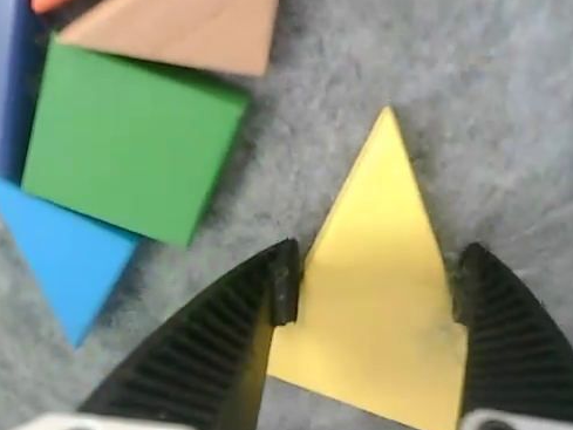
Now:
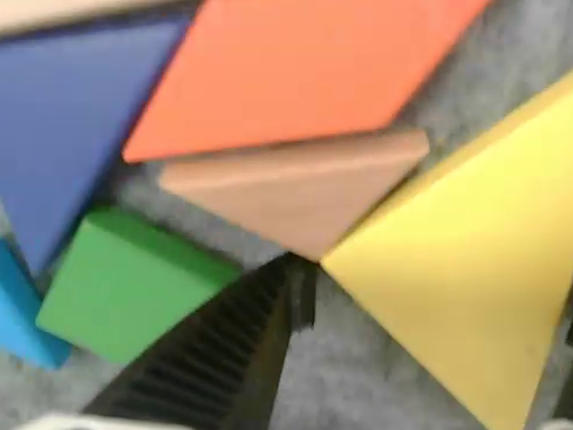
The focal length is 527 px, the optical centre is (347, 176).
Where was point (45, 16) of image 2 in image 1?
out of view
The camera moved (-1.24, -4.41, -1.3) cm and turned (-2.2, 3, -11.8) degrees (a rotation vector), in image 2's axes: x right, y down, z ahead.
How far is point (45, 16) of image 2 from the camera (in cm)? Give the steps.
Same point in image 1: out of view, so can't triangulate
Depth: about 9.1 cm
